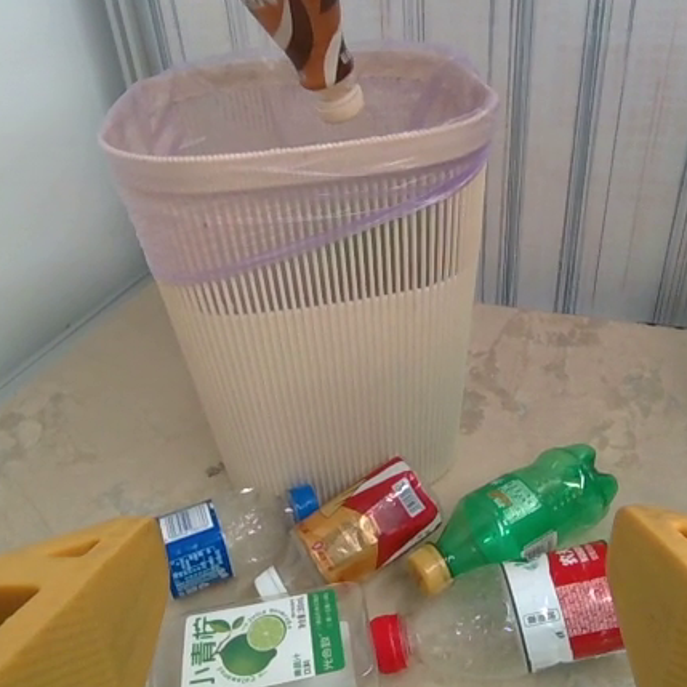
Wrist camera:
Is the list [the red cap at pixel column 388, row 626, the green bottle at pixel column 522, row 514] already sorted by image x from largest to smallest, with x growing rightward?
no
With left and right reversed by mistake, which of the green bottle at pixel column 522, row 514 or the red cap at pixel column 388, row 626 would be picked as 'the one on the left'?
the green bottle
